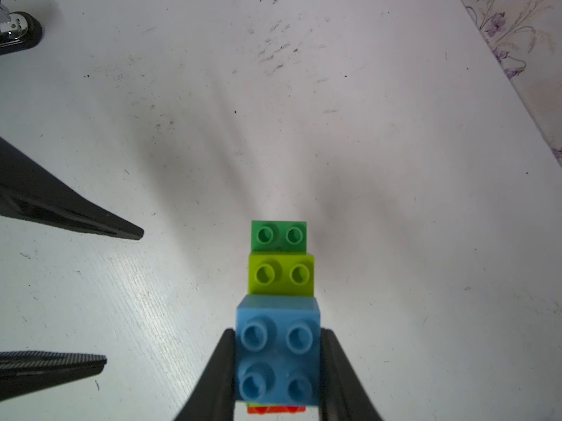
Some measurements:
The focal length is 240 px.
the depth at the blue brick at (278,349)? Report lengths in mm.
Roughly 82 millimetres.
How far away does point (199,271) sit from the point where this was shot? Report lengths in mm.
Roughly 258 millimetres.
Checking: how far is point (342,120) from my camera right now? Report lengths in mm.
Roughly 287 millimetres.
Give the depth of point (269,153) relative to the camera. Report lengths in mm.
Roughly 275 millimetres.
Along the viewing direction, how far away is point (131,68)? Report lengths in mm.
Roughly 270 millimetres.
depth from camera for point (498,226)
Report lengths in mm.
Roughly 293 millimetres.
What's the range from the camera to point (457,160)? Report lengths in mm.
Roughly 295 millimetres.
Can you tell if point (41,19) is more than 130 millimetres away from the camera? Return a boolean.
True
